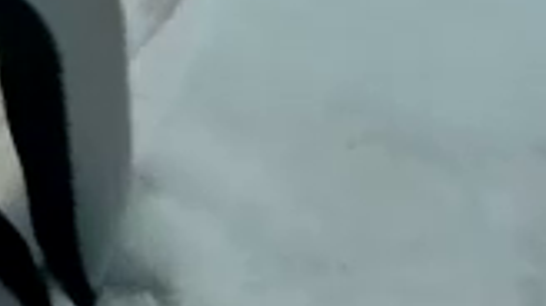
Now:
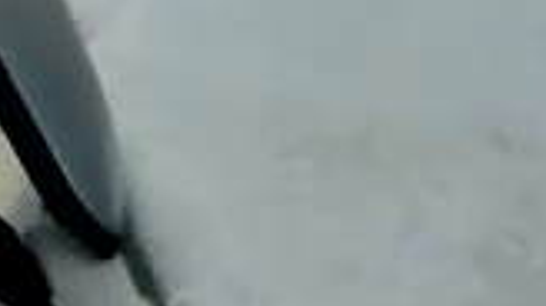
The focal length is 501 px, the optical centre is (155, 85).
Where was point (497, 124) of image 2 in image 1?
[484, 158]
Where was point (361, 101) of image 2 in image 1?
[362, 123]
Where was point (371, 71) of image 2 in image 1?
[374, 98]
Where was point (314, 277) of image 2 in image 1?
[304, 271]
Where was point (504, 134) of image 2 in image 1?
[489, 167]
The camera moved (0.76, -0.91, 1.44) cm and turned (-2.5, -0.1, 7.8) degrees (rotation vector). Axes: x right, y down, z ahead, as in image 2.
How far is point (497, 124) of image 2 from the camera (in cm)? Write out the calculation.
Same point in image 1: (484, 158)
Lens distortion: too large to triangulate
Estimated depth: about 13.6 cm
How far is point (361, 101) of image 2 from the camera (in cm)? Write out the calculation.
Same point in image 1: (362, 123)
Lens distortion: too large to triangulate
Estimated depth: about 15.8 cm
